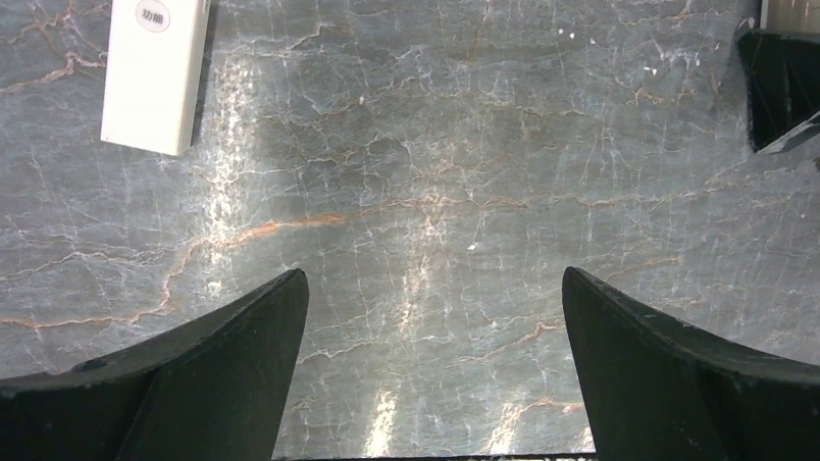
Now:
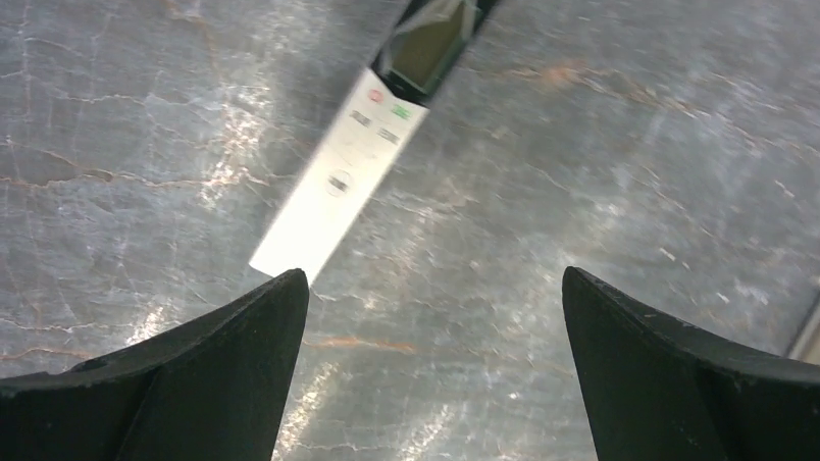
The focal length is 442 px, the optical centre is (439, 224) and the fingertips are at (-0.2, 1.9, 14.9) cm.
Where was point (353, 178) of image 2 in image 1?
[167, 7]
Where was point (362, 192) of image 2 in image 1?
[183, 30]
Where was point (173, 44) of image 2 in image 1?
out of view
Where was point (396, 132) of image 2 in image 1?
out of view
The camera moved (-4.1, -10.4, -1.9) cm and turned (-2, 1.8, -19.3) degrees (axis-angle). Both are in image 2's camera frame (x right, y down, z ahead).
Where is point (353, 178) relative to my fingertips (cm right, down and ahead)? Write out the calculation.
In image 1: (167, 7)
Lens distortion: small
Without the rotation = (167, 7) rotated by (2, -1.8, 19.3) degrees = (235, -100)
Shift in y = -100 - 178 = -278 px
Pixels from centre = -100 - 224 = -324 px
Depth = (focal length × move down - pixels from centre × move ahead) / shift = (442 × (-10.4) - (-324) × (-1.9)) / (-278) = (-4596.8 - 615.6) / (-278) = -5212.4 / (-278) = 18.7 cm
Right of the camera = (x - centre x) × depth / focal length = (353 - 439) × 18.7 / 442 = -3.6 cm
Down from the camera = (y - centre y) × depth / focal length = (178 - 224) × 18.7 / 442 = -1.9 cm
From the fingertips = (right, down, depth) - fingertips = (-3.6, -1.9, 18.7) - (-0.2, 1.9, 14.9) = (-3.4, -3.8, 3.8) cm
Is that point where the fingertips would close? no
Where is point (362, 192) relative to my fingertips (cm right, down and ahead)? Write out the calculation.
In image 1: (183, 30)
Lens distortion: small
Without the rotation = (183, 30) rotated by (2, -1.8, 19.3) degrees = (244, -71)
Shift in y = -71 - 192 = -263 px
Pixels from centre = -71 - 224 = -295 px
Depth = (focal length × move down - pixels from centre × move ahead) / shift = (442 × (-10.4) - (-295) × (-1.9)) / (-263) = (-4596.8 - 560.5) / (-263) = -5157.3 / (-263) = 19.6 cm
Right of the camera = (x - centre x) × depth / focal length = (362 - 439) × 19.6 / 442 = -3.4 cm
Down from the camera = (y - centre y) × depth / focal length = (192 - 224) × 19.6 / 442 = -1.4 cm
From the fingertips = (right, down, depth) - fingertips = (-3.4, -1.4, 19.6) - (-0.2, 1.9, 14.9) = (-3.2, -3.3, 4.7) cm
Is that point where the fingertips would close? no
